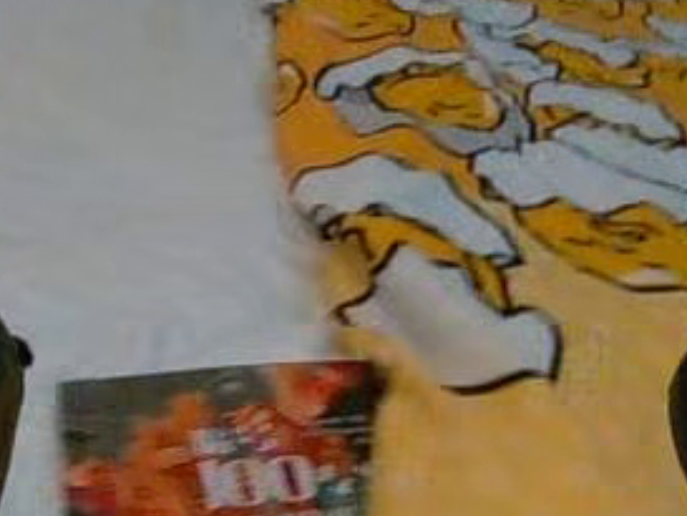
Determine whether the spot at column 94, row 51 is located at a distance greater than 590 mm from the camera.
Yes

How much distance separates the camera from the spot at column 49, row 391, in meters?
0.416

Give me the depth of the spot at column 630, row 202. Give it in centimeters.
68.9

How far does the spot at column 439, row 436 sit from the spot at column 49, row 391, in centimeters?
16.0

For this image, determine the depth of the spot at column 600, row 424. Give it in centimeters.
44.7

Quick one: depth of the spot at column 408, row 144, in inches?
26.5

